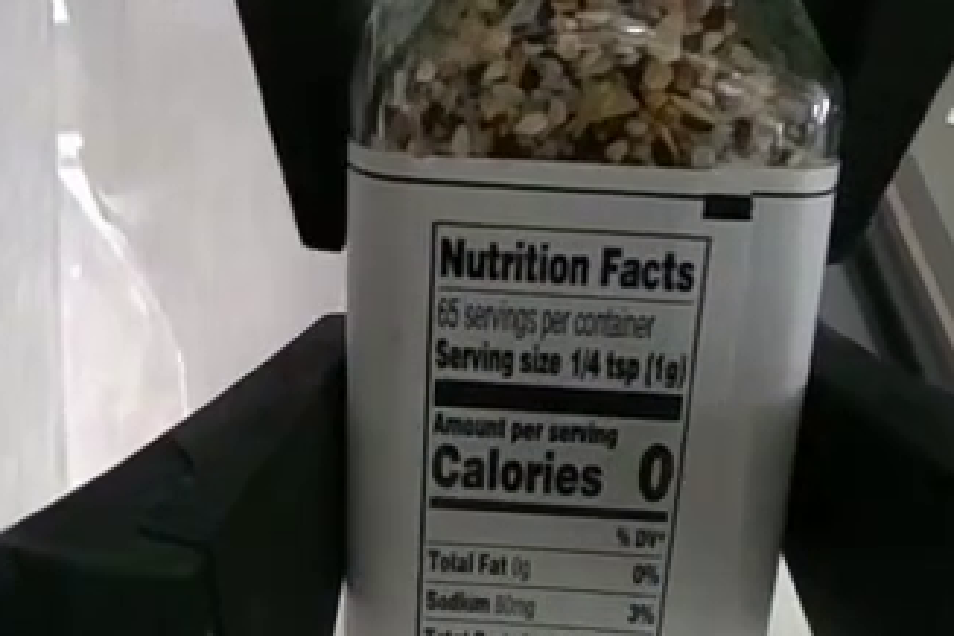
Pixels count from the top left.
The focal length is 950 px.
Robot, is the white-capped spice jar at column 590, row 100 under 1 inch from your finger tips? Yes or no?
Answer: no
